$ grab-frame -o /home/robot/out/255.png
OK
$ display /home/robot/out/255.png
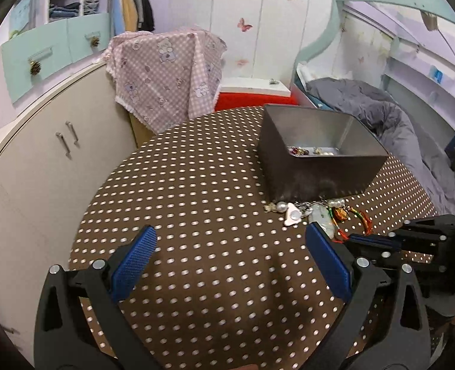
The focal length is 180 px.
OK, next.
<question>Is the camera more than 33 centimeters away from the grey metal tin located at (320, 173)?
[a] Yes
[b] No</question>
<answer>b</answer>
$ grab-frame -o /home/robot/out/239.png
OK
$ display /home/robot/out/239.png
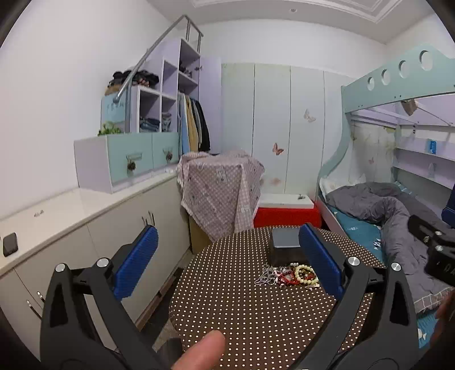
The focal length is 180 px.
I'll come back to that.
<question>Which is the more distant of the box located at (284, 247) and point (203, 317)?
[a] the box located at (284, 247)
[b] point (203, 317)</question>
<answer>a</answer>
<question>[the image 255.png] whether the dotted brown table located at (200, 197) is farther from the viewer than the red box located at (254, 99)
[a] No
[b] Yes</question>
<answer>a</answer>
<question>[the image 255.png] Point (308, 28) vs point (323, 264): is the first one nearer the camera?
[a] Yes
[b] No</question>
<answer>b</answer>
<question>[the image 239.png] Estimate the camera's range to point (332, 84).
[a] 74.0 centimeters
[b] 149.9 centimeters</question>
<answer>b</answer>
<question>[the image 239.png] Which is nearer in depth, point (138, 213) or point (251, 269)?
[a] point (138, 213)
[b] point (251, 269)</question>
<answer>b</answer>
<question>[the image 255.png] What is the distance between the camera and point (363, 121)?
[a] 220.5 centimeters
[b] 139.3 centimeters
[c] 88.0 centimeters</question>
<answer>c</answer>
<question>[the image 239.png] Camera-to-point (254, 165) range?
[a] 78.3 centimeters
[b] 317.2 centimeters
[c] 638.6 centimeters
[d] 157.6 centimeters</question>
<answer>d</answer>
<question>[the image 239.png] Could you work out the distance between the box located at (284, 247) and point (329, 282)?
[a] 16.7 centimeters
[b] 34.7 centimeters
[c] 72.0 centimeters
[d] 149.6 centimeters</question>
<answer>b</answer>
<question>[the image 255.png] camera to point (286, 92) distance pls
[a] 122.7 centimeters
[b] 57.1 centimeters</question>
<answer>a</answer>
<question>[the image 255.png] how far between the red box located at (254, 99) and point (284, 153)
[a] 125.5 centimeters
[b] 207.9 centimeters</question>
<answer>a</answer>
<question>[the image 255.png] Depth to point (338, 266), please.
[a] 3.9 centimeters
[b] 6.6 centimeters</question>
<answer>b</answer>
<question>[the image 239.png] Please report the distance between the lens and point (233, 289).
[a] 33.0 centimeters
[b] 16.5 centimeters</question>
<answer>a</answer>
